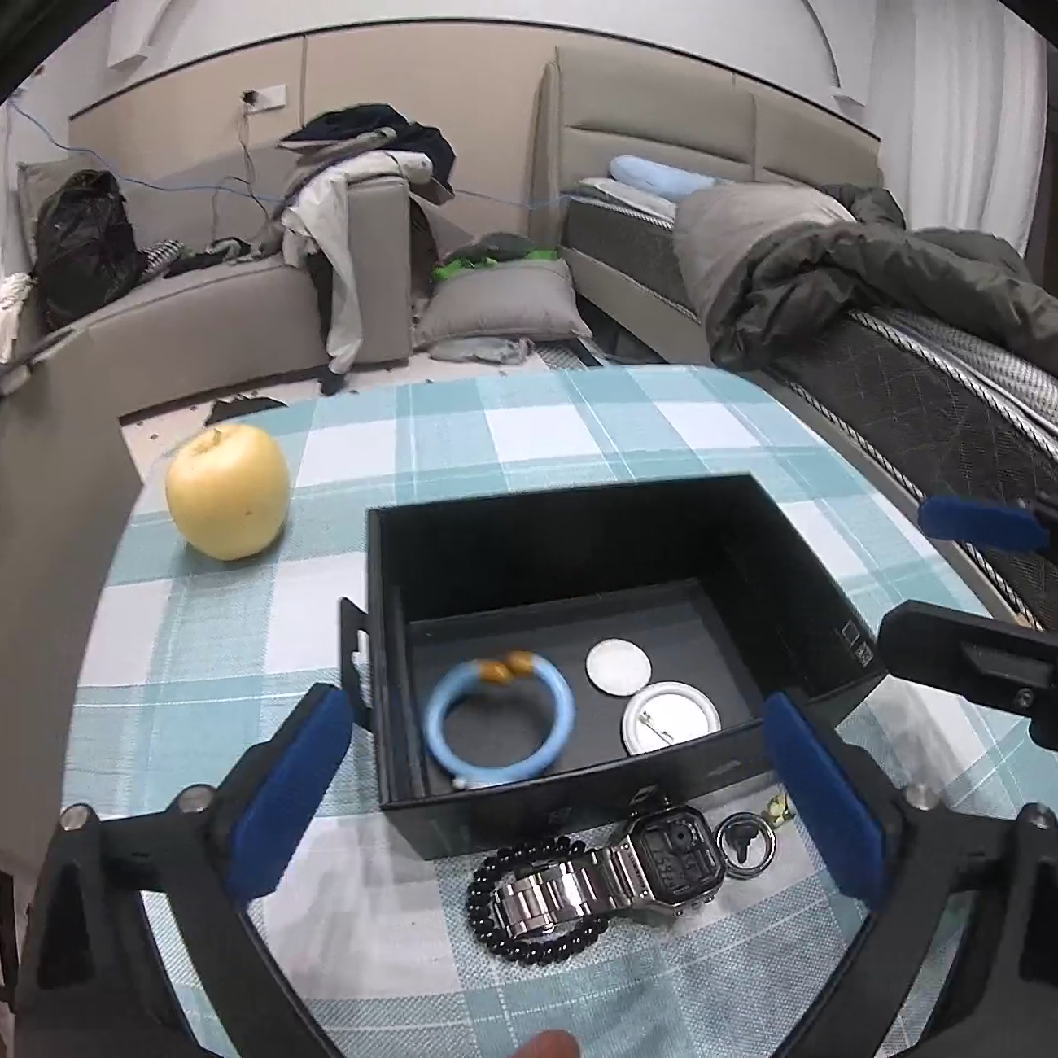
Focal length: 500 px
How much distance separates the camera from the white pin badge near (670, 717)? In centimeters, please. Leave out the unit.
20
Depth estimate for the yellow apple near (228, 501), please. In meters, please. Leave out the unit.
0.21
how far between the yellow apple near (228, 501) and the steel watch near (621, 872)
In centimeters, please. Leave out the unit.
24
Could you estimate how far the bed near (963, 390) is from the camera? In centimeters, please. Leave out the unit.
45
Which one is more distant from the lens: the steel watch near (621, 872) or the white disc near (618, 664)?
white disc
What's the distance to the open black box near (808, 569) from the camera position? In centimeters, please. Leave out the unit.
19
